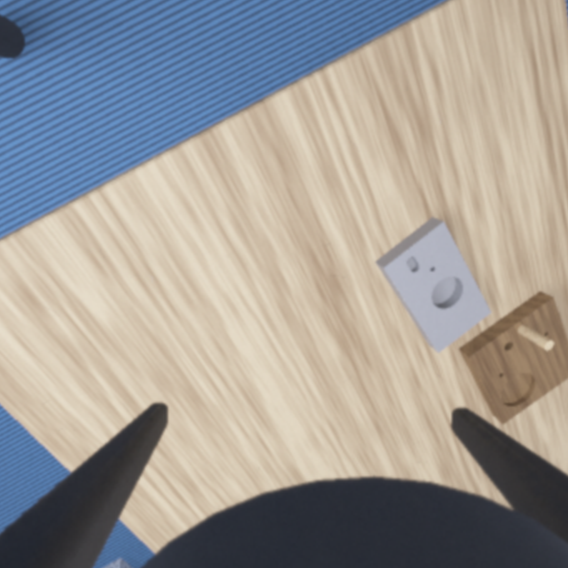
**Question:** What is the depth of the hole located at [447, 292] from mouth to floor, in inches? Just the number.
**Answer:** 0.5

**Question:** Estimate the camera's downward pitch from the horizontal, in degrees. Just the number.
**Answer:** 63

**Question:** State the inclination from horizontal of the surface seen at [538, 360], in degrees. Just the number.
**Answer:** 0

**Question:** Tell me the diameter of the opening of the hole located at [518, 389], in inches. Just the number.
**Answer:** 1.9

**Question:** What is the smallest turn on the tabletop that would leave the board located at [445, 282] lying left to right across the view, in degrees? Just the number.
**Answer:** 55

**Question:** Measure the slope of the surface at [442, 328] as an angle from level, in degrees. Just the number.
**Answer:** 0

